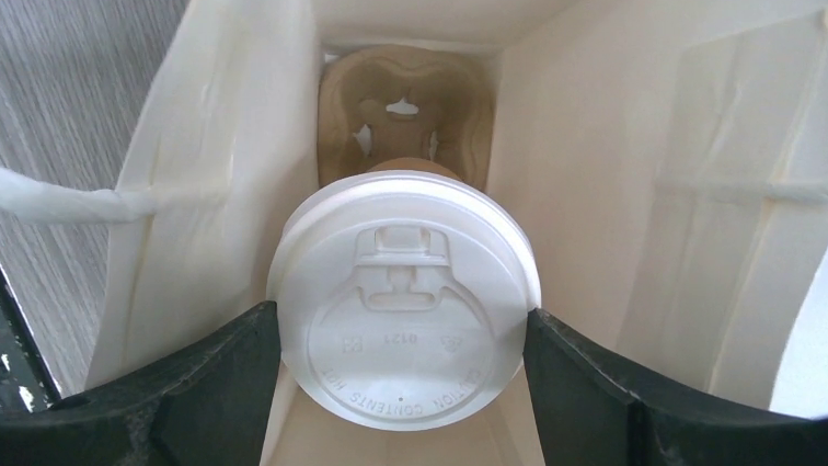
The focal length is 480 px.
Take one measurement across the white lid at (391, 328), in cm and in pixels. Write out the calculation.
Physical span ≈ 8.1 cm
Endpoints: (361, 423), (440, 177)
Span in the image = √((440 - 361)² + (423 - 177)²) = 258 px
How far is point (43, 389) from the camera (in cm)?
26.5
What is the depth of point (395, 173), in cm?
13.5
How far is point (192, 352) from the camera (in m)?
0.097
